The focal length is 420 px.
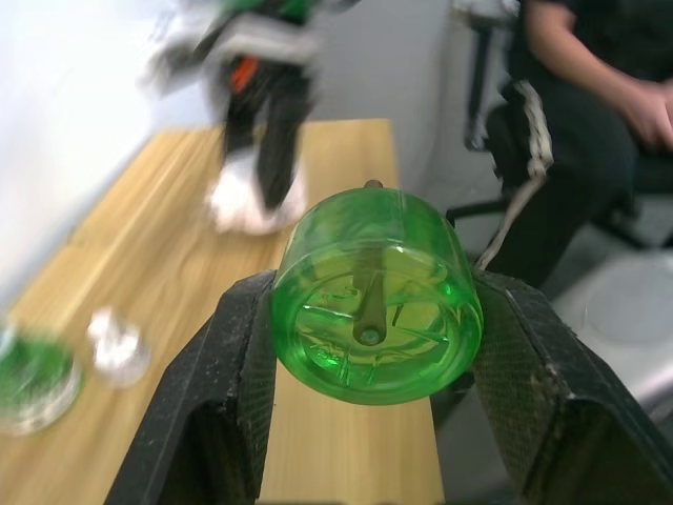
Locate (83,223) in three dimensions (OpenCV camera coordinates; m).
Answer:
(-0.219, -0.020, 0.367)

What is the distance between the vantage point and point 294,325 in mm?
86

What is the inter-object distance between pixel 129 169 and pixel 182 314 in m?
0.25

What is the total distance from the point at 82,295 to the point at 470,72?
0.83m

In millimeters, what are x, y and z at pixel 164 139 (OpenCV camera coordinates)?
(-204, -130, 506)

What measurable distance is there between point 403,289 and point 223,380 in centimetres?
3.8

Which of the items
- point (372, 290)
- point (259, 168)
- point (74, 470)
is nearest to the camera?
point (372, 290)

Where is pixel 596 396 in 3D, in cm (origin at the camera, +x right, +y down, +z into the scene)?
(3.7, 2.1, 5.7)

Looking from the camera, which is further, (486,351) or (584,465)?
(486,351)

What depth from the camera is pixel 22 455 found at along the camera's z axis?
20.2cm

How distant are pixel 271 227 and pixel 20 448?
0.645ft

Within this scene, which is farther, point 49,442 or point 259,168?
point 259,168

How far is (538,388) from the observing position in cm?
6.2

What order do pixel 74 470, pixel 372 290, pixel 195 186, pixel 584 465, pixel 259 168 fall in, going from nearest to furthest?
pixel 584 465
pixel 372 290
pixel 74 470
pixel 259 168
pixel 195 186

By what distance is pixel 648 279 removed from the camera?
265 mm

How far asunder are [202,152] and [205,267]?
0.700ft

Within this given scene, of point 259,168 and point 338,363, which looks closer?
point 338,363

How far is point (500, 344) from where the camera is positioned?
0.08m

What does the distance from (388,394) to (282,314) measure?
3.1 centimetres

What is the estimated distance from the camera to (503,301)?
77mm

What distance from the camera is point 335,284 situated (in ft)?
0.27

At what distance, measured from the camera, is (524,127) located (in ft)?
2.69

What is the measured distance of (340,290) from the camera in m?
0.08
